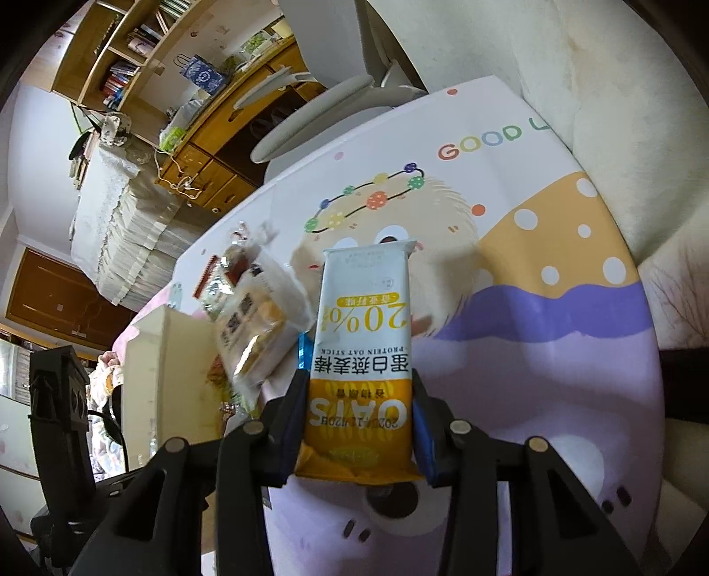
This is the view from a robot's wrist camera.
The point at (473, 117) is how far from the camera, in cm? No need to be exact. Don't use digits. nineteen centimetres
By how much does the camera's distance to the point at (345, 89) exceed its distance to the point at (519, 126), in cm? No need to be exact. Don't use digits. fifteen centimetres
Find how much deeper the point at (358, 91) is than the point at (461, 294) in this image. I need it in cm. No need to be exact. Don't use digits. fifteen centimetres
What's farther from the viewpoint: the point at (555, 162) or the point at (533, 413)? the point at (555, 162)
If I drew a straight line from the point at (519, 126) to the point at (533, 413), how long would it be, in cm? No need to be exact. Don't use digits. twenty-two centimetres
